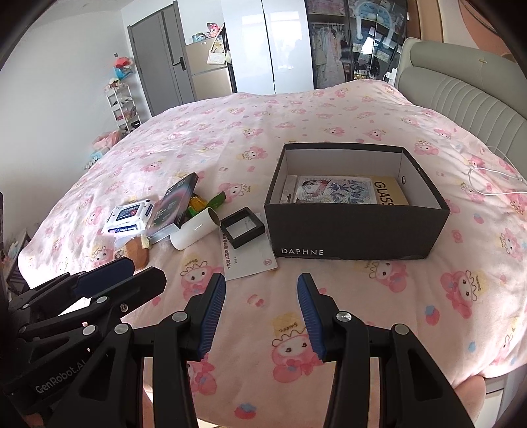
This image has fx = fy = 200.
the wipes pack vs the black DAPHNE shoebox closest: The black DAPHNE shoebox
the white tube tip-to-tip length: 4.2 in
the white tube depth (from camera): 14.2 in
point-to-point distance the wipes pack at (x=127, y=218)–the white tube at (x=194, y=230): 8.7 in
